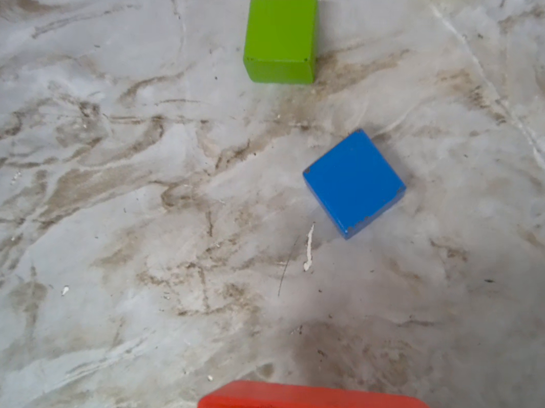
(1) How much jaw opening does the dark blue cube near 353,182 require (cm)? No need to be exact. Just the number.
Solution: 3
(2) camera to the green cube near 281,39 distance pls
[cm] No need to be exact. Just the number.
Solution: 15
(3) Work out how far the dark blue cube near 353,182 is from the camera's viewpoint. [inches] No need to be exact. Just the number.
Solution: 5
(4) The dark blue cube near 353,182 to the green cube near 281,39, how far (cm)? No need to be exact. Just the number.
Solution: 7
